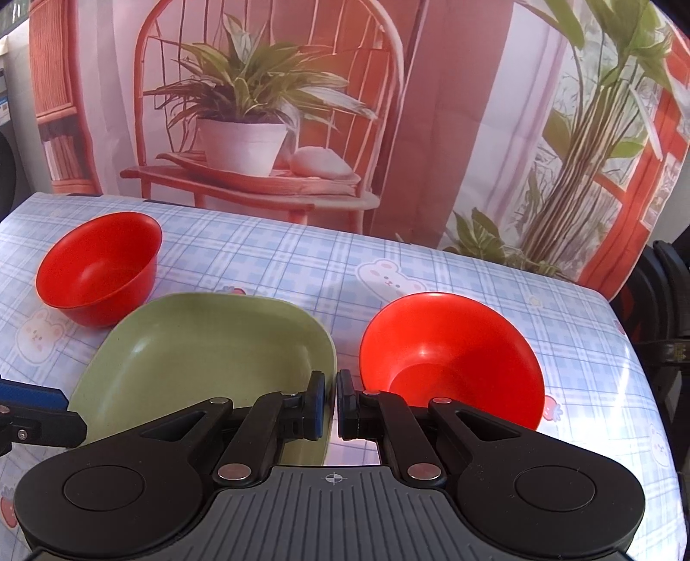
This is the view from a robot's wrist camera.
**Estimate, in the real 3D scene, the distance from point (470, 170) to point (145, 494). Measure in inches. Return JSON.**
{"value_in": 19.0}

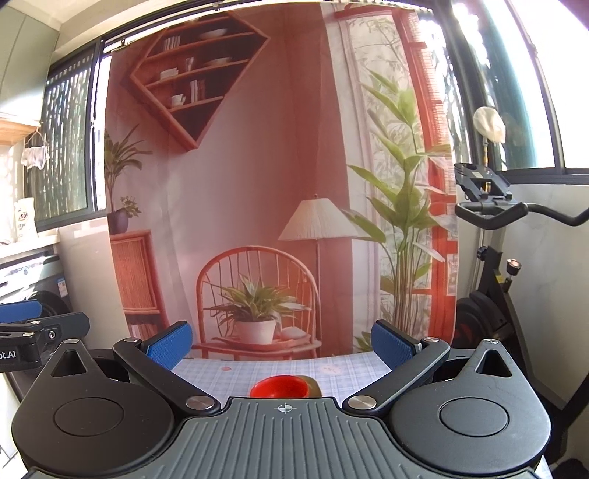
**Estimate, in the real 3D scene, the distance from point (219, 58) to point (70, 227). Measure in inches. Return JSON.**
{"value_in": 48.0}

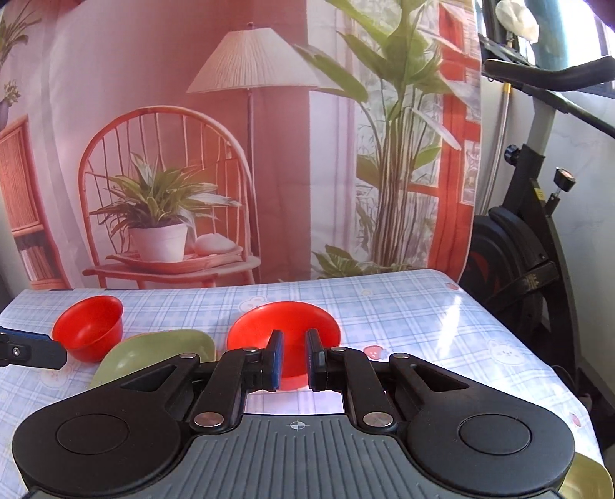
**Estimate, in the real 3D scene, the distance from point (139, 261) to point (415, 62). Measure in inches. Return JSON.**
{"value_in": 28.9}

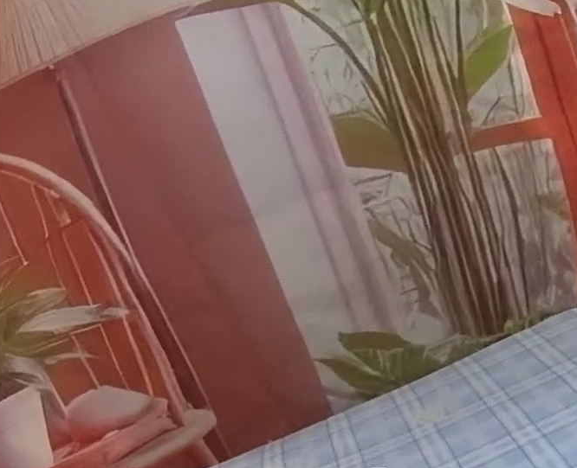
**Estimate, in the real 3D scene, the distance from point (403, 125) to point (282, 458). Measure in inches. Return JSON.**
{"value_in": 11.9}

